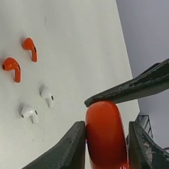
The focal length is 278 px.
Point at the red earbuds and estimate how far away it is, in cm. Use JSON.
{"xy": [11, 68], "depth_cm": 30.8}
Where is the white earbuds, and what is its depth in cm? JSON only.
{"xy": [28, 111], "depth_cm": 32.6}
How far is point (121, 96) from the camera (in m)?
0.165
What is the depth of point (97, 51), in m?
0.572
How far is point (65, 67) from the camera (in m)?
0.438
